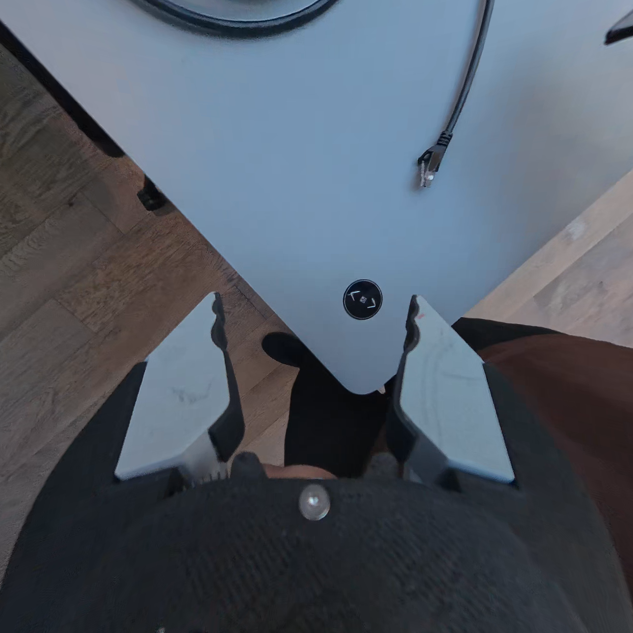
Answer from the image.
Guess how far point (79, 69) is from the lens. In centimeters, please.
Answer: approximately 16.9 cm
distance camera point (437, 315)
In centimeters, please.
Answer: approximately 11.0 cm
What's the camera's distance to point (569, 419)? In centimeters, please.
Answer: approximately 19.7 cm
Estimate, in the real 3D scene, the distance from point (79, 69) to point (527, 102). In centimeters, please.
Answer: approximately 32.8 cm
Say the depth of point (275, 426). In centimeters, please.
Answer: approximately 106.1 cm
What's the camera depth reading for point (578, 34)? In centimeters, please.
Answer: approximately 21.3 cm
